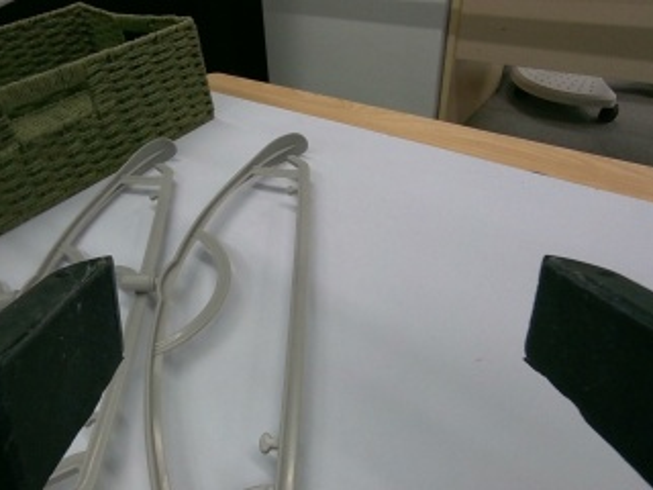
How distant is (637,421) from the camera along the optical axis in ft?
0.237

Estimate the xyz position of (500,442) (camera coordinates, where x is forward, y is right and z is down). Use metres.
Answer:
(0.238, 0.089, 0.102)

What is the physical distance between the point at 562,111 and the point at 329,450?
1.907 meters

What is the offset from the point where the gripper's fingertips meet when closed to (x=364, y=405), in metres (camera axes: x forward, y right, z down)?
(0.143, 0.023, 0.085)

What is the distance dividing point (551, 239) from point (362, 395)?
0.200 meters

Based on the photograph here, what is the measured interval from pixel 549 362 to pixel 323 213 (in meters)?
0.316

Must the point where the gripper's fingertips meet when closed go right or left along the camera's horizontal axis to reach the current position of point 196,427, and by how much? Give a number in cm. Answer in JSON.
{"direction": "left", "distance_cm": 7.2}

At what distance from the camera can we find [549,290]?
87mm

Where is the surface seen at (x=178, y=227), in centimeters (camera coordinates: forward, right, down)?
(39.1, -13.5, -1.6)

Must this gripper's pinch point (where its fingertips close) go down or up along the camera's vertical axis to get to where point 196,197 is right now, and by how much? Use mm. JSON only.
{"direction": "up", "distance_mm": 54}

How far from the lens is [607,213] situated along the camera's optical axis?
14.83 inches

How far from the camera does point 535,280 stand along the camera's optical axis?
32.4 cm

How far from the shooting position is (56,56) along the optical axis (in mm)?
596

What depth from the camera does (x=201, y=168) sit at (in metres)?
0.466

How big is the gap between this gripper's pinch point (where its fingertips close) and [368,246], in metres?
0.250

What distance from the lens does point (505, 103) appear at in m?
1.880

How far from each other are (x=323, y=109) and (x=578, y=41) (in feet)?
3.410

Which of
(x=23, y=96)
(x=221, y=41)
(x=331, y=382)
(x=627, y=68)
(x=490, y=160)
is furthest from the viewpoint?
(x=221, y=41)

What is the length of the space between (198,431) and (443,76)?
4.884ft

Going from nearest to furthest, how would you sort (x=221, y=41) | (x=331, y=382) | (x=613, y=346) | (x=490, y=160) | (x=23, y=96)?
(x=613, y=346)
(x=331, y=382)
(x=23, y=96)
(x=490, y=160)
(x=221, y=41)

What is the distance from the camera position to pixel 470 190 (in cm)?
40.9

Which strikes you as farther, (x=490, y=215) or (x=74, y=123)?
(x=74, y=123)

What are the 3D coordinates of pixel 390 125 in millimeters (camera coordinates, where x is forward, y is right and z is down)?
(551, 77, -146)

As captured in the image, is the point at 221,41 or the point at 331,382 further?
the point at 221,41

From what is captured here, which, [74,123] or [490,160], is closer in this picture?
[74,123]

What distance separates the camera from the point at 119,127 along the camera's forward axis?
0.455 metres

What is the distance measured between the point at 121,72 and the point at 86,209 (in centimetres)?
15.0
